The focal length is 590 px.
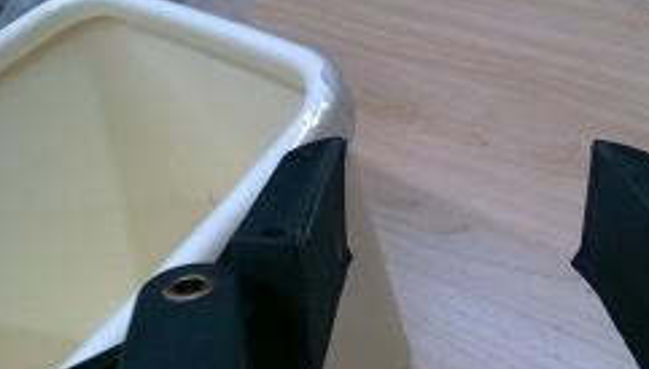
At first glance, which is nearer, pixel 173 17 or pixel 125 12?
pixel 173 17

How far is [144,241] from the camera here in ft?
1.01

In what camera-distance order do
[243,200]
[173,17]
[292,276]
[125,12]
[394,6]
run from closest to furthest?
[292,276] < [243,200] < [173,17] < [125,12] < [394,6]

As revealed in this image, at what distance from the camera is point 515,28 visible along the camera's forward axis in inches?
15.78

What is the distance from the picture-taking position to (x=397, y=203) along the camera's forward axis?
325 millimetres

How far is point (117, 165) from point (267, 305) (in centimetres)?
23.0

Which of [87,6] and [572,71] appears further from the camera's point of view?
[572,71]

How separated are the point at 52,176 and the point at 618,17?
354 mm

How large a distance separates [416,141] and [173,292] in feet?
0.96

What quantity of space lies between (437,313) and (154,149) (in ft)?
0.49

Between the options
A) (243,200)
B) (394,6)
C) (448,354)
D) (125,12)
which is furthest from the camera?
(394,6)

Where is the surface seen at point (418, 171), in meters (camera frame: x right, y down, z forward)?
(0.055, -0.008, 0.336)

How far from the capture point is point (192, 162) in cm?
27.4

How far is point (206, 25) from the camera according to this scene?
201mm

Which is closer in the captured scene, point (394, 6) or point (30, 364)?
point (30, 364)

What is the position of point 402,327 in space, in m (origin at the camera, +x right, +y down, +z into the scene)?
(0.034, 0.061, 0.251)

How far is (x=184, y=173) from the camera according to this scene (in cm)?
28.3

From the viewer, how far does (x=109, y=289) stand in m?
0.31

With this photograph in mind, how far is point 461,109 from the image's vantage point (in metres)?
0.36

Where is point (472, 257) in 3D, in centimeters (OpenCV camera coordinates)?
(7.4, 3.6, 28.7)

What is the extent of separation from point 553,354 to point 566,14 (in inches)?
10.14

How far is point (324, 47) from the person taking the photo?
1.474 feet

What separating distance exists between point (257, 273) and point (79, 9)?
0.21 meters
